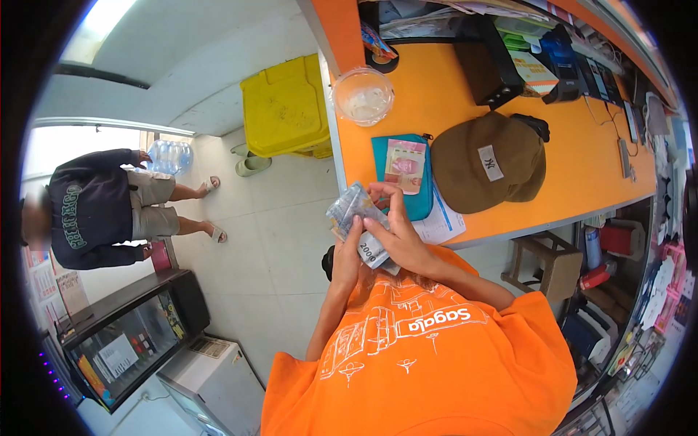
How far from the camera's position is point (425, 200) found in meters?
0.38

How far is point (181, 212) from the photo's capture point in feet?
4.51

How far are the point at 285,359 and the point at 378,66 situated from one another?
566 mm

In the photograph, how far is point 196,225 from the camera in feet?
4.14

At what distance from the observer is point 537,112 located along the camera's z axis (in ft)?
1.06

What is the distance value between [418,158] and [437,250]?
0.541ft

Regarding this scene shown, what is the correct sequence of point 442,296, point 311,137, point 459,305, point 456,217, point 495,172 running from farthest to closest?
point 311,137 > point 456,217 > point 495,172 > point 442,296 > point 459,305

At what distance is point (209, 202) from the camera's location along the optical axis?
1.41 metres

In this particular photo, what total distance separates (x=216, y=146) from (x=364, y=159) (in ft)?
4.94

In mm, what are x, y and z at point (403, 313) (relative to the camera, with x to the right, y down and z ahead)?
(51, 118, 258)

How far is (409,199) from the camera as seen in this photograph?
15.35 inches

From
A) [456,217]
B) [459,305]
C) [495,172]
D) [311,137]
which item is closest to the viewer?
[459,305]

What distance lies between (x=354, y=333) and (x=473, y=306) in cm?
14.6

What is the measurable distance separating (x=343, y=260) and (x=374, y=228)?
5.9 centimetres

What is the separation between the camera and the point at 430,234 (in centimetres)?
40.8

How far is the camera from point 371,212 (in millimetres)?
326

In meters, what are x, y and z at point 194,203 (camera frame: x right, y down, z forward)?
(-1.334, -0.129, 1.399)

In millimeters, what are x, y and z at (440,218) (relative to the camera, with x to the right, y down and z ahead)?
(146, -2, 403)

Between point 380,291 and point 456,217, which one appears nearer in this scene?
point 380,291

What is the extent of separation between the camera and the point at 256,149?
74.7 cm

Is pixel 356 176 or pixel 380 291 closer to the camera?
pixel 380 291

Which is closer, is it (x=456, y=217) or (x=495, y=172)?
(x=495, y=172)

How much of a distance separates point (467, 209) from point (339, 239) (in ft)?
0.83
